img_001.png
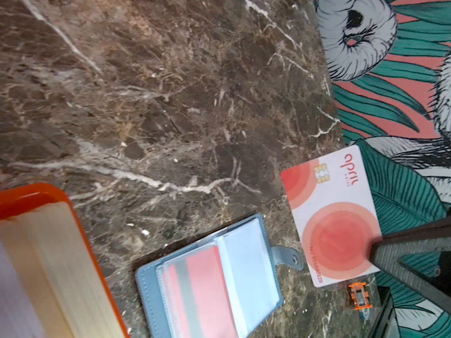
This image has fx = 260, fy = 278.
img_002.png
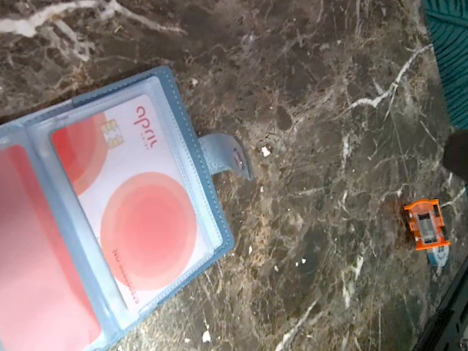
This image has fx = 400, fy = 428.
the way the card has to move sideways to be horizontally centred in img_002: right.
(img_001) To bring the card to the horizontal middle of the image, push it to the left.
